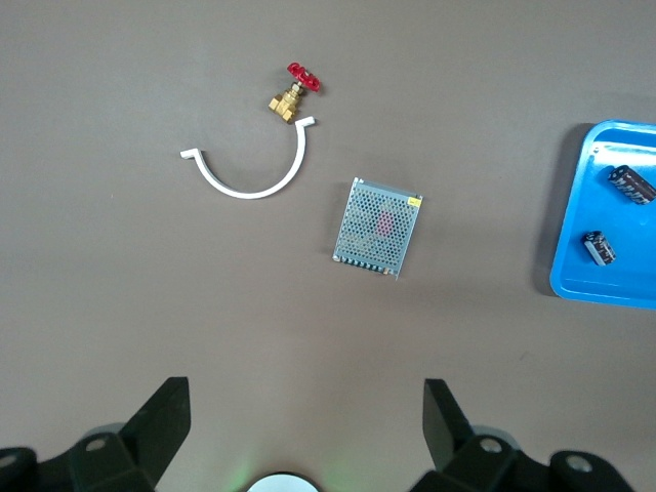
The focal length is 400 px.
Could you figure out which of the spot at pixel <349, 419> and the white curved clip seen at <250, 195> is farther away? Return JSON.
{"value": "spot at pixel <349, 419>"}
Is the distance from the camera to the spot at pixel <304, 398> smaller than the distance from the camera to the red-handled brass valve seen at <294, 91>? Return JSON.
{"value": false}
What depth does the camera see the spot at pixel <1, 293> at in centimeters? Return JSON.
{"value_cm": 63.9}
How much distance separates the camera from the spot at pixel <633, 272> in centimeters? Return JSON.
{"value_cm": 62.0}
The spot at pixel <494, 156> is how far from the camera in centimeters? Return JSON.
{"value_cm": 58.8}
Work out how far the white curved clip seen at <250, 195> is from the red-handled brass valve seen at <294, 91>. Measure in centimeters. Return JSON.
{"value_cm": 15.8}
Can you tell if the spot at pixel <193, 440> is more than 100 cm away from the camera? Return JSON.
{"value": false}
Give the depth of the spot at pixel <126, 128> relative to the camera. Measure in centimeters. Return JSON.
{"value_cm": 58.5}
